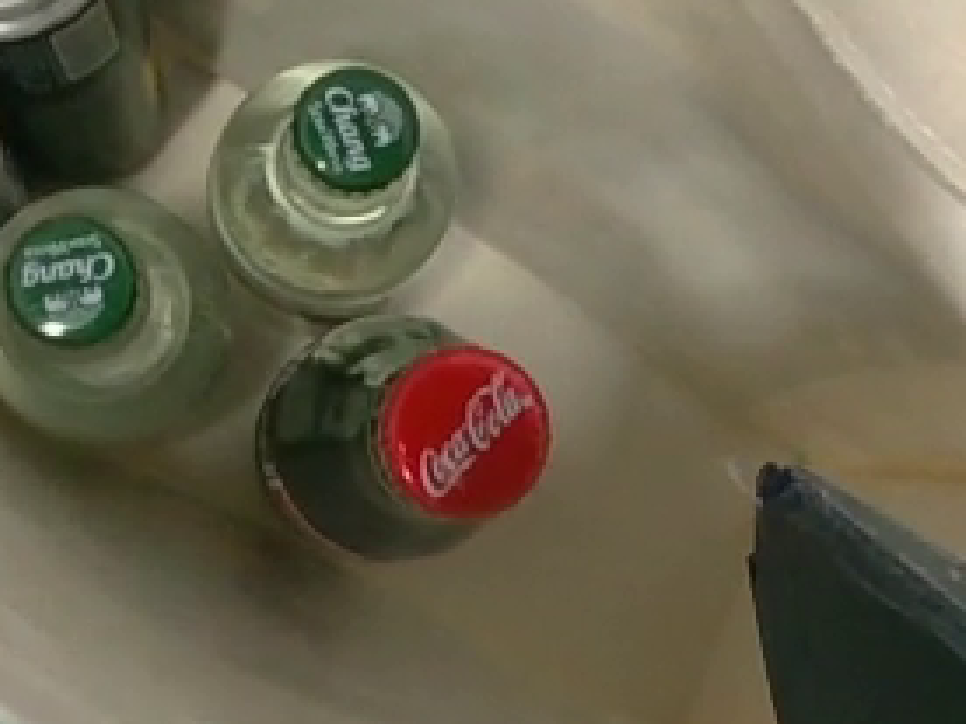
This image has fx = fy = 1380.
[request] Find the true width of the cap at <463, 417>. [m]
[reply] 0.026 m
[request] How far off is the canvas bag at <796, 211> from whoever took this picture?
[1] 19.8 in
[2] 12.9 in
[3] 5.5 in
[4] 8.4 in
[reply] 2
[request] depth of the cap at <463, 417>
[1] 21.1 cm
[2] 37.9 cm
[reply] 1
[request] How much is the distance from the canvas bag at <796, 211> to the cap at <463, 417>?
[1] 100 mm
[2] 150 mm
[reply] 2
